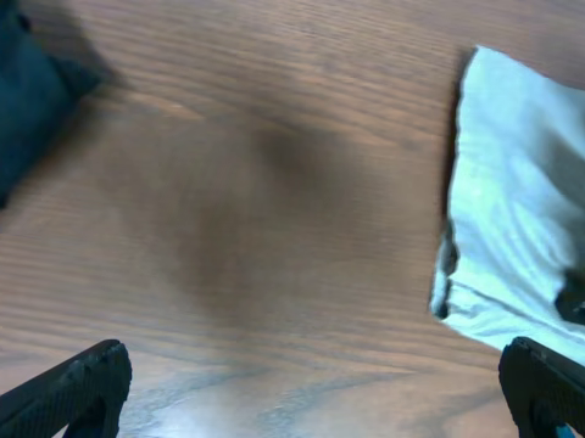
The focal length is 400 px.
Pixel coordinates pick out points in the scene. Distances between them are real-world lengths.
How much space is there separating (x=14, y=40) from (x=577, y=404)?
0.276m

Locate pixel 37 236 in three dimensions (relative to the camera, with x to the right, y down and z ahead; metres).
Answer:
(-0.173, 0.012, 0.279)

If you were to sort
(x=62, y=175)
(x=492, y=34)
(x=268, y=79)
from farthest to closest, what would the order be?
(x=492, y=34)
(x=268, y=79)
(x=62, y=175)

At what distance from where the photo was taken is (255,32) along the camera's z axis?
347 millimetres

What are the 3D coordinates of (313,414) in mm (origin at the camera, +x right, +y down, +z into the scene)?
(15, 134, 269)

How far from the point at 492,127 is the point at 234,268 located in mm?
265

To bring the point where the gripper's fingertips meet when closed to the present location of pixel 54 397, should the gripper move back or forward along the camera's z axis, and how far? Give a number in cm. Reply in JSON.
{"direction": "back", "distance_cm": 2.2}

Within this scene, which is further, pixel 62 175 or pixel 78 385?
pixel 62 175

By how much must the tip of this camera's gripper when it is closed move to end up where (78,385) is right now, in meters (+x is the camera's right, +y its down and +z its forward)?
(-0.047, -0.001, -0.015)

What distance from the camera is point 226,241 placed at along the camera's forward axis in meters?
0.294

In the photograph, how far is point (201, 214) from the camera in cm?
29.7

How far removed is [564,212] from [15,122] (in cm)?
41.2

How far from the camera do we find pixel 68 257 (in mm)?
277

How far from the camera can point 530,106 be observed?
36.5 cm

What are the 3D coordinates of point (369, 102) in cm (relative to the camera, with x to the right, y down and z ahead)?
(6.8, -10.2, 34.3)

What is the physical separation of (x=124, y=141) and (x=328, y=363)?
222 millimetres

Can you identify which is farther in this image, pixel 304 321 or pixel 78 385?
pixel 304 321

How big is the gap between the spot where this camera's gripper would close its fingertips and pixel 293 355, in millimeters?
193

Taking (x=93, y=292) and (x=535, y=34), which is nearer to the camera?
(x=93, y=292)

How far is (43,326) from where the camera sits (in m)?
0.264

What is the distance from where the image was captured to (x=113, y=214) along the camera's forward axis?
0.948ft

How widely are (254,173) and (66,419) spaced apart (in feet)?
0.806

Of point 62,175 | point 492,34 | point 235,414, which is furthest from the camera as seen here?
point 492,34

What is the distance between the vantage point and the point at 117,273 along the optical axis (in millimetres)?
279

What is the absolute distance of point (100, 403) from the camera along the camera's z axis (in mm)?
87

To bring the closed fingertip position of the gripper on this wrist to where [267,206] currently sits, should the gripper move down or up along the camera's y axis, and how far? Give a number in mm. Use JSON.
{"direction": "up", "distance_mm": 44}

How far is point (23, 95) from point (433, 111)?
11.88 inches
